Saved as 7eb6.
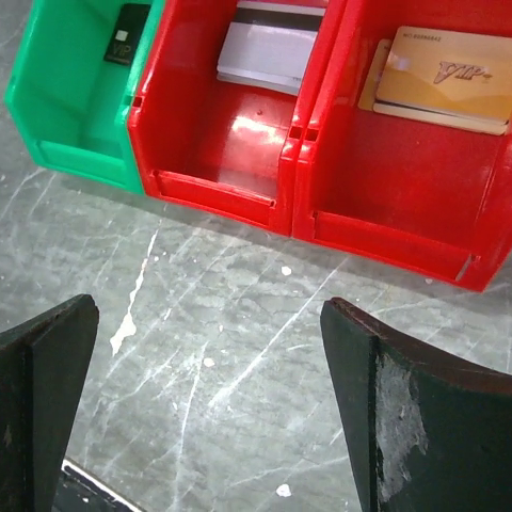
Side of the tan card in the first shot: right.
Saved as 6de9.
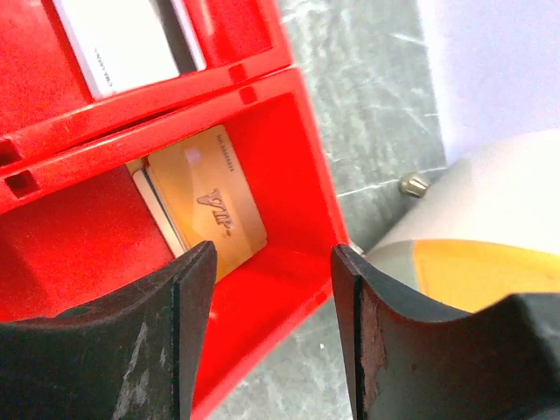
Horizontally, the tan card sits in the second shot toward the left.
